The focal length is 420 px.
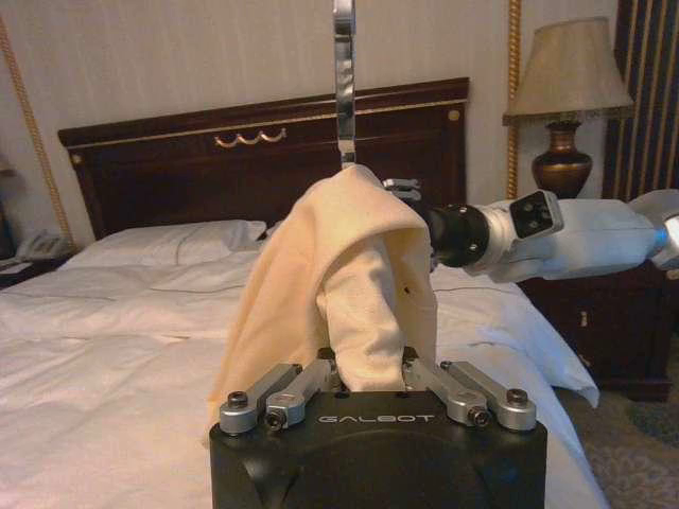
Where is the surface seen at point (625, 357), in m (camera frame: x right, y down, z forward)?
(1.022, 0.351, 1.493)

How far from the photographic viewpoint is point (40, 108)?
2088 mm

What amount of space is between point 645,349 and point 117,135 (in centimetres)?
240.9

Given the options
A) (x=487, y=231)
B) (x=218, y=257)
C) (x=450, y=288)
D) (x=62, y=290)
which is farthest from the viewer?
(x=218, y=257)

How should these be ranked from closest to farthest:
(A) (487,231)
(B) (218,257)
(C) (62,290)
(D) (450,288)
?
(A) (487,231)
(D) (450,288)
(C) (62,290)
(B) (218,257)

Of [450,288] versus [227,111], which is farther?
[227,111]

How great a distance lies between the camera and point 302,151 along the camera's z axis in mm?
1909

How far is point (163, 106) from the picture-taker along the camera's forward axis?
1987mm

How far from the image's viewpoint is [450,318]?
3.090 ft

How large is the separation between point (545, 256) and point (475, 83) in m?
1.524

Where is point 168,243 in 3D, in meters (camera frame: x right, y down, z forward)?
(-0.745, -0.073, 1.790)

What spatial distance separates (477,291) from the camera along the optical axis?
1.026 metres

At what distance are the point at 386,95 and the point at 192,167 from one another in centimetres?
97.4

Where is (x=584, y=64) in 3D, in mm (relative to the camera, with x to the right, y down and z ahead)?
(813, -659, 1390)

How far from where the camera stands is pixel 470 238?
422 millimetres

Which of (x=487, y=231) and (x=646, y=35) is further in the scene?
(x=646, y=35)

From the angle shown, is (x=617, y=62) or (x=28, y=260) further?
(x=28, y=260)

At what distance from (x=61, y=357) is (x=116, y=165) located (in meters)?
1.333

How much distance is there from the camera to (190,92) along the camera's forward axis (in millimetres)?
1948

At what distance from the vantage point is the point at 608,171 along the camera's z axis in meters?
1.759

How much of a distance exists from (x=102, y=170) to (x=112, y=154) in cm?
10.9

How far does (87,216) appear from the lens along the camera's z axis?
7.354 ft

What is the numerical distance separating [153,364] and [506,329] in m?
0.779
